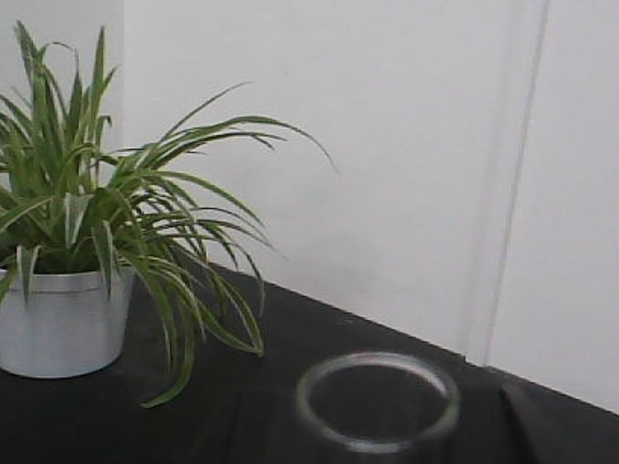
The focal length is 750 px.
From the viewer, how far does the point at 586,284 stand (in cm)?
87.0

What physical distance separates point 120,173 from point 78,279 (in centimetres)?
11.8

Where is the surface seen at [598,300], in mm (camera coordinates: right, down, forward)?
(341, 82, 865)

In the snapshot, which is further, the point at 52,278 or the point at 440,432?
the point at 52,278

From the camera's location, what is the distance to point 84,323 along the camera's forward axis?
0.832 meters

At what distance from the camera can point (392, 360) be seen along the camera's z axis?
109mm

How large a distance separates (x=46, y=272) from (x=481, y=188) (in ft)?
1.694

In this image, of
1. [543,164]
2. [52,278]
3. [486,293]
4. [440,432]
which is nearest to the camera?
[440,432]

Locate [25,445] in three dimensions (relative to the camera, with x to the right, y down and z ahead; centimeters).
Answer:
(-26.2, 19.8, 72.0)

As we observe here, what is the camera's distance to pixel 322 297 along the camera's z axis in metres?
1.129

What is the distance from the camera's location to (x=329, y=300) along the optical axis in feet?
3.680

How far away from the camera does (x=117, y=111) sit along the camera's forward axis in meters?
1.332

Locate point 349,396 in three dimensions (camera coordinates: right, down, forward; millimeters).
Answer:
(5, 23, 102)

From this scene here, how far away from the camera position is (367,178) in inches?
40.95

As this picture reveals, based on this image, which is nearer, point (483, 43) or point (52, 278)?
point (52, 278)

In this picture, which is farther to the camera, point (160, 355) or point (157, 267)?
point (160, 355)

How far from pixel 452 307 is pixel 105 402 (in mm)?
452

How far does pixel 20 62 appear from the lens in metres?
1.172

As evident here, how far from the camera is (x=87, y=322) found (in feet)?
2.736

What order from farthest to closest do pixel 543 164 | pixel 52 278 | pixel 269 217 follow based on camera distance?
1. pixel 269 217
2. pixel 543 164
3. pixel 52 278

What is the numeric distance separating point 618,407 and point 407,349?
27.3cm

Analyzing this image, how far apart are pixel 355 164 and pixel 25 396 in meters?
0.510

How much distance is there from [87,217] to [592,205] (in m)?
0.561
